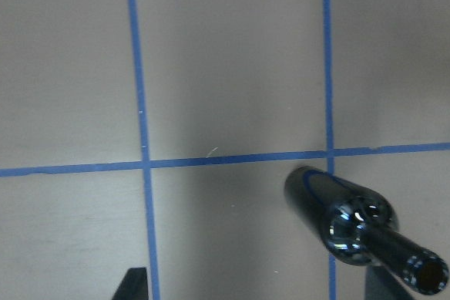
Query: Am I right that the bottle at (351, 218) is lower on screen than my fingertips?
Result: no
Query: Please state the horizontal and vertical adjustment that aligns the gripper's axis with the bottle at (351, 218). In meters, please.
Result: 0.096 right, then 0.020 down
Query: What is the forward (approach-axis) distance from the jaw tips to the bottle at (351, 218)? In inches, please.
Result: 5.8
